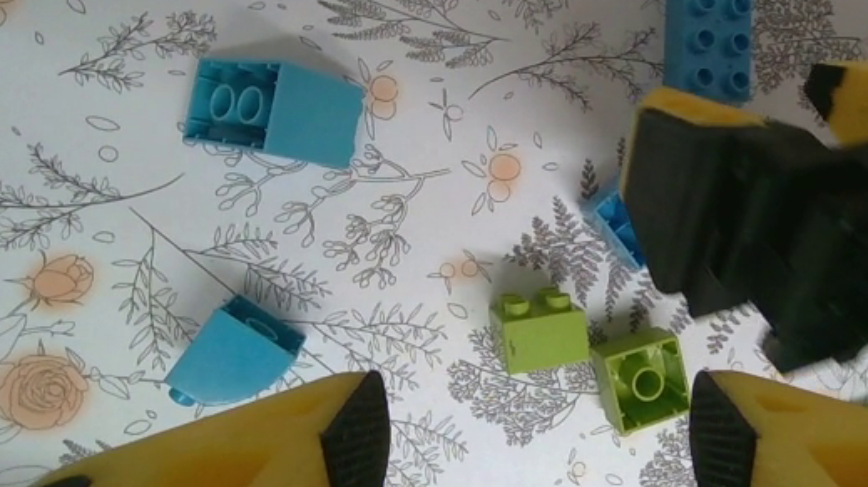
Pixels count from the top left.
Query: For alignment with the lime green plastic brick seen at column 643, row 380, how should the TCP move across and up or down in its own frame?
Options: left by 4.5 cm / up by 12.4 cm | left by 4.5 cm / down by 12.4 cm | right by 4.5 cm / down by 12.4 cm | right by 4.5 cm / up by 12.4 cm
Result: right by 4.5 cm / down by 12.4 cm
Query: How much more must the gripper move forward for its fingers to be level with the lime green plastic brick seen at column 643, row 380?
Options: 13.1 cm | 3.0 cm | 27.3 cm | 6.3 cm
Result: 13.1 cm
